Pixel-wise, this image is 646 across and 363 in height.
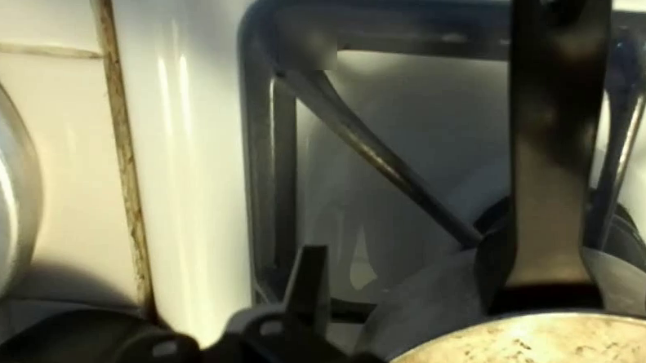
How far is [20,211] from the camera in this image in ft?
0.755

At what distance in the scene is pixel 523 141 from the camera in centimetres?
14.1

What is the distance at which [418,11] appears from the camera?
19.4 centimetres

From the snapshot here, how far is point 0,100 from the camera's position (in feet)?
0.729

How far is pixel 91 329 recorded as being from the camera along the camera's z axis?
0.255 meters

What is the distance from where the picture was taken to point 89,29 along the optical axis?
21.5cm

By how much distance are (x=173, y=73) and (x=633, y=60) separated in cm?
15.8

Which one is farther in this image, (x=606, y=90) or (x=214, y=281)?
(x=214, y=281)

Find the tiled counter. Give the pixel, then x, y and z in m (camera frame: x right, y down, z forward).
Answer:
(81,163), at (-0.092, -0.007, 0.241)

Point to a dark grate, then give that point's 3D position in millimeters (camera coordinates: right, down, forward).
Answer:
(269, 139), at (-19, -16, 227)

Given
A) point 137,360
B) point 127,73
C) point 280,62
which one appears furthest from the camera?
point 127,73

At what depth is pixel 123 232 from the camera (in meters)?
0.254

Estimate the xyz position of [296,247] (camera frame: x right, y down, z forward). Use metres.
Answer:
(-0.011, 0.029, 0.260)

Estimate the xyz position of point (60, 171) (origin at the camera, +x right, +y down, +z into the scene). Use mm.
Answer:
(-101, -4, 243)

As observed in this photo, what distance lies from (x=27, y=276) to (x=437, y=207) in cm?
18.0

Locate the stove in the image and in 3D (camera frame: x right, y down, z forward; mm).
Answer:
(196,236), at (-52, 23, 256)

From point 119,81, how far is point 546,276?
6.56 inches

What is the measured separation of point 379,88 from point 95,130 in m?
0.108

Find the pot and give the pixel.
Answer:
(547, 360)

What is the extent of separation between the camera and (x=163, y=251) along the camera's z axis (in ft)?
0.854

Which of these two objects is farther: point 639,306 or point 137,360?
point 639,306
